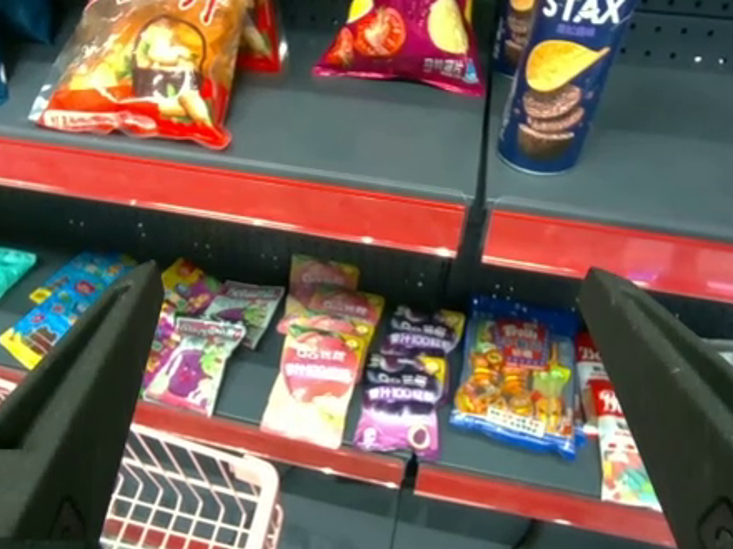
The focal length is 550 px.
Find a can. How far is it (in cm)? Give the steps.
Location: (580, 25)
Edges: (520, 63), (600, 93)
Size in the image = sqrt((600 - 520)^2 + (93 - 63)^2) = 85 px
Real size ≈ 6.0 cm
Depth = focal length * real size / size in the image = 550 * 6.0 / 85 = 38.8 cm
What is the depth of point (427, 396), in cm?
75.0
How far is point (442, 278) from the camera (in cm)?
85.6
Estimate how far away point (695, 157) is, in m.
0.463
